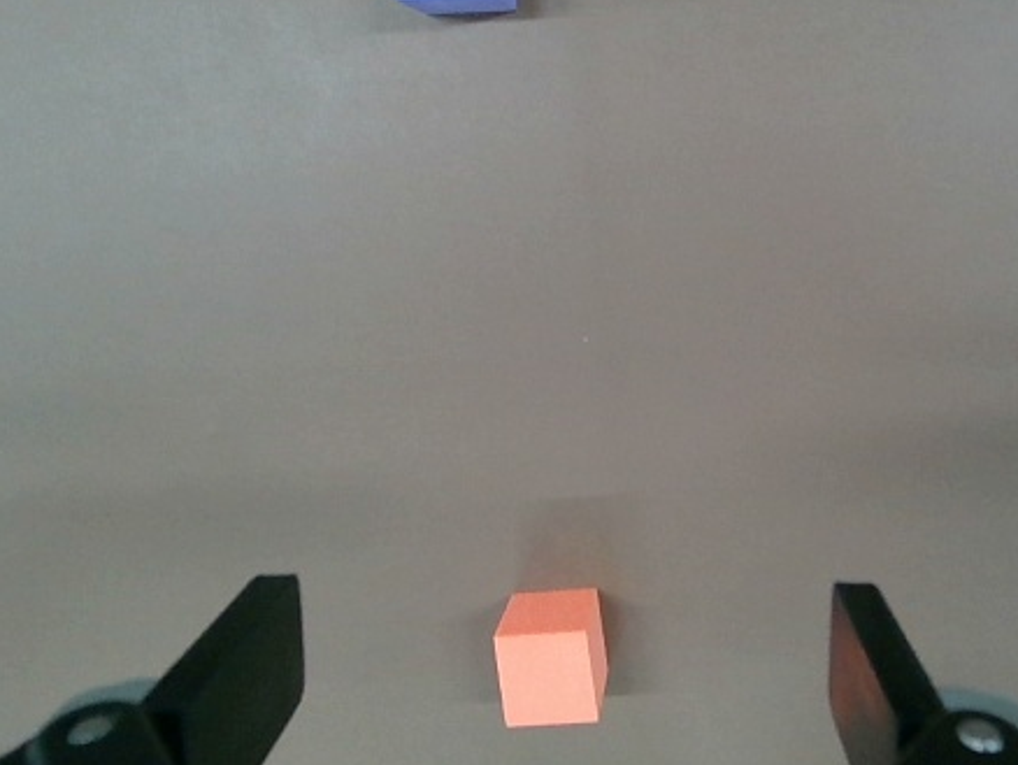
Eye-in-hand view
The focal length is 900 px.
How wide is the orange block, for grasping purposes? About 6.8 centimeters across.
